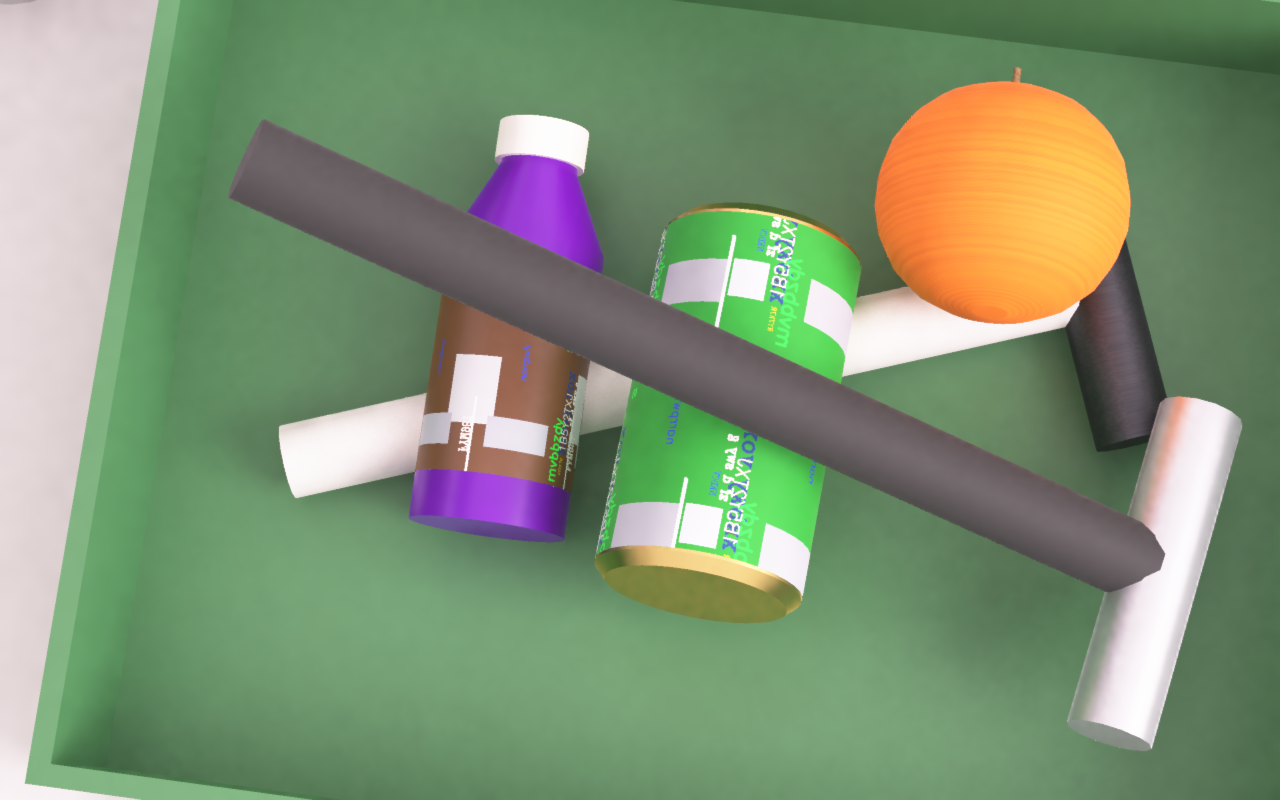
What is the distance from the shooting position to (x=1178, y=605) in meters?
0.777

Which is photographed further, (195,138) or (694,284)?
(195,138)

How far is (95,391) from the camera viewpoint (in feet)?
2.550

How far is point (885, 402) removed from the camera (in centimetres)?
84.4

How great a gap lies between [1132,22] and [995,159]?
104mm

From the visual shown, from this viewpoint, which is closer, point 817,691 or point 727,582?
point 727,582

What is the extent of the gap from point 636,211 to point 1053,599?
0.631 ft

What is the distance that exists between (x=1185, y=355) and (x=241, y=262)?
12.69 inches

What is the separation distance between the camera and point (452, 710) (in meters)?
0.831

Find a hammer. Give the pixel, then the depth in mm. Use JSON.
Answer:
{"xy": [807, 414], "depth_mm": 746}

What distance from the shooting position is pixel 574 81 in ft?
2.836

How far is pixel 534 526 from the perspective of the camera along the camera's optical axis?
79.5 centimetres

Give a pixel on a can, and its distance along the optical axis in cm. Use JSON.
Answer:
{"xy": [704, 474], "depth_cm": 76.1}

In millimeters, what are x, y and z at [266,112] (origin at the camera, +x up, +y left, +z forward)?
(99, 129, 865)

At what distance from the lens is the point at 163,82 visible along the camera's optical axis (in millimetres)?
793

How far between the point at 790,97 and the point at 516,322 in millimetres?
178

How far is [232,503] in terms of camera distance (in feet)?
2.767

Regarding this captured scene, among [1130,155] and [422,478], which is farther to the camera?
[1130,155]

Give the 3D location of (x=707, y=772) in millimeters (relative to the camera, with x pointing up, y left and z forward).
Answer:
(-123, -22, 826)
